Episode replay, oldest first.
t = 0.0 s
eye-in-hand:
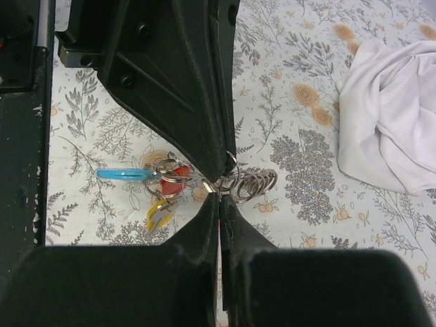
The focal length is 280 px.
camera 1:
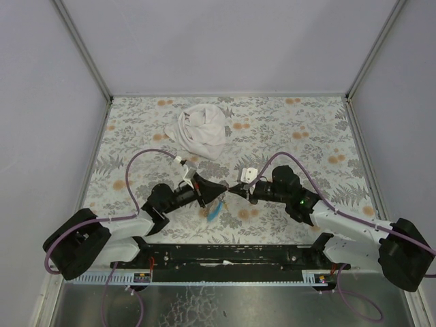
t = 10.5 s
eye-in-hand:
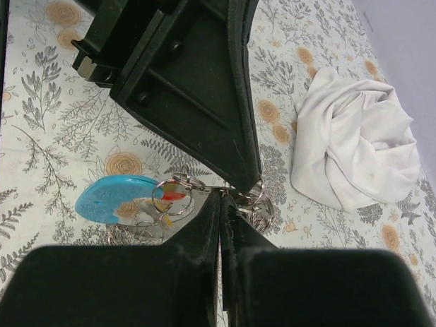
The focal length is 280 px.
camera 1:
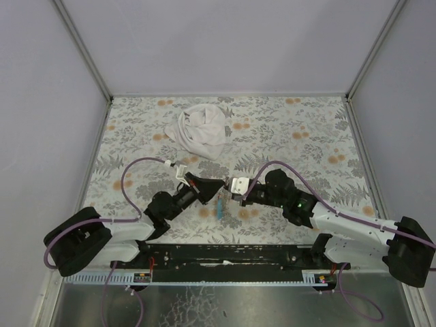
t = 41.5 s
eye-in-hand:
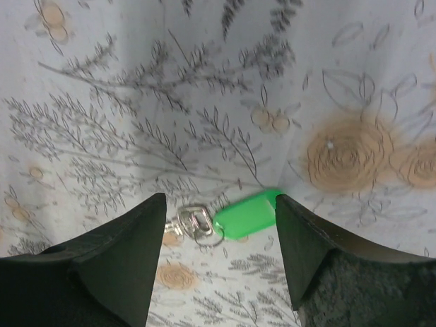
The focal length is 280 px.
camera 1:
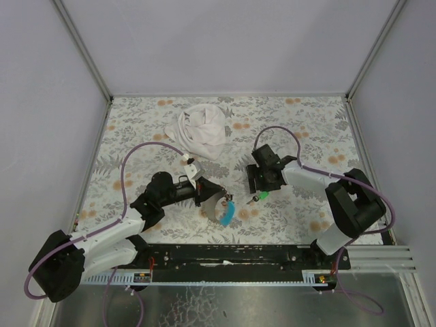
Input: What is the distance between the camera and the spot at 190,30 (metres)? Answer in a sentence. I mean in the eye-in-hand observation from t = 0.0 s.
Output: The estimated depth of the spot at 190,30 from the camera is 0.118 metres.
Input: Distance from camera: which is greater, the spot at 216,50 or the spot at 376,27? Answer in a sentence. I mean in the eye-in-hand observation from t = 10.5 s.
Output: Of the spot at 216,50 and the spot at 376,27, the camera is farther from the spot at 376,27.
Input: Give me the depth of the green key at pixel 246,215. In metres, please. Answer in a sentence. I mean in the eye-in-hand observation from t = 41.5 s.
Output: The estimated depth of the green key at pixel 246,215 from the camera is 0.159 metres.
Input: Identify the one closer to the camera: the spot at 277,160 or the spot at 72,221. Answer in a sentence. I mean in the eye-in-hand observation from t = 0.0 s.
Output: Of the spot at 72,221 and the spot at 277,160, the one nearer the lens is the spot at 72,221.
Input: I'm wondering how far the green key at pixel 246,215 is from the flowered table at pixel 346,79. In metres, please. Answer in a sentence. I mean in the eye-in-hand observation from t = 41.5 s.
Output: Taking depth into account, the flowered table at pixel 346,79 and the green key at pixel 246,215 are 0.087 metres apart.
